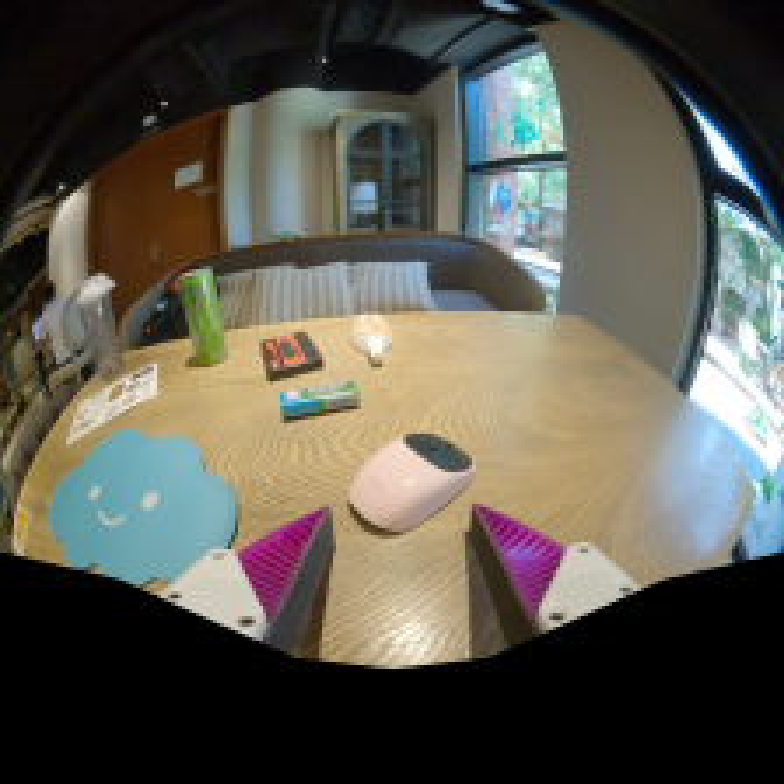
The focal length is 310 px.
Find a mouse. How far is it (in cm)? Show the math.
Position in the image: (411, 477)
Endpoints: (381, 453), (438, 510)
Size in the image = √((438 - 381)² + (510 - 453)²) = 81 px
True size ≈ 5.9 cm
Depth = focal length · true size / size in the image = 310 · 5.9 / 81 = 22.6 cm
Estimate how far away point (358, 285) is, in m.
1.21
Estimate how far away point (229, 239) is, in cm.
228.2
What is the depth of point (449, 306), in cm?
116.7
